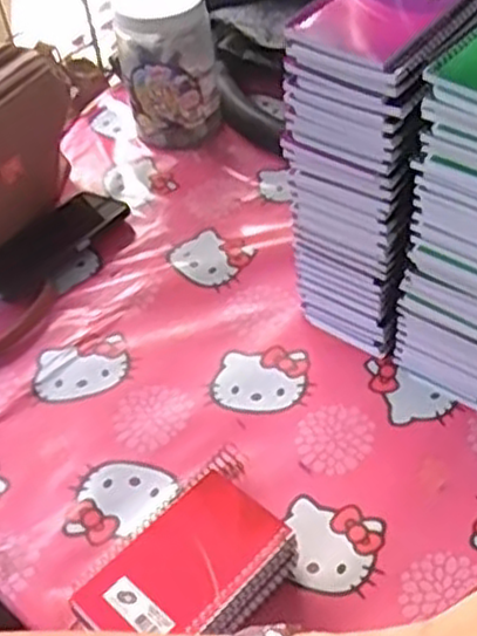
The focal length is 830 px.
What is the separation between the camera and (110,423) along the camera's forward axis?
2.287 ft

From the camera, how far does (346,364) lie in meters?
0.717

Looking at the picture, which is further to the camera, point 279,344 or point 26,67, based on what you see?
point 26,67

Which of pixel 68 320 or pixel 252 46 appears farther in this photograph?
pixel 252 46

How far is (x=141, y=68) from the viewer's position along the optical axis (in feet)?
2.933

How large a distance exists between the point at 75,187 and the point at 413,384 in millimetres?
444

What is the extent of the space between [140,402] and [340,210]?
0.237 m

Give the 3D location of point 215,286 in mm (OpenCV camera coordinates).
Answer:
(-22, -30, 798)

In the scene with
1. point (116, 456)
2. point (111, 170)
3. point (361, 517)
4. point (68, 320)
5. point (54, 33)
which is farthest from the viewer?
point (54, 33)

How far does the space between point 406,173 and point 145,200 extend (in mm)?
423

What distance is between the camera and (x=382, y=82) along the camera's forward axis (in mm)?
535

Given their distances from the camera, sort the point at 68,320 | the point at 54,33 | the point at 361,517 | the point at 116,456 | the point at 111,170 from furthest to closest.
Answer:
the point at 54,33
the point at 111,170
the point at 68,320
the point at 116,456
the point at 361,517

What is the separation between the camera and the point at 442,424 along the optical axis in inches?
26.26

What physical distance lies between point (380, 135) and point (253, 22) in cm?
43.9

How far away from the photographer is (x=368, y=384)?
0.698 m

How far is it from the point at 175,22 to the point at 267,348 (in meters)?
0.380

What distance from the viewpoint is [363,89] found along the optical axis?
552 mm

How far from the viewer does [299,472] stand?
2.137 feet

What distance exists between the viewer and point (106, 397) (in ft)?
2.365

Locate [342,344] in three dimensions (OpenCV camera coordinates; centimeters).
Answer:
(9.3, 2.4, 73.3)

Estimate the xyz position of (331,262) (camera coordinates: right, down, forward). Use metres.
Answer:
(0.078, -0.046, 0.686)

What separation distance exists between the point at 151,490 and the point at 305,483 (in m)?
0.120
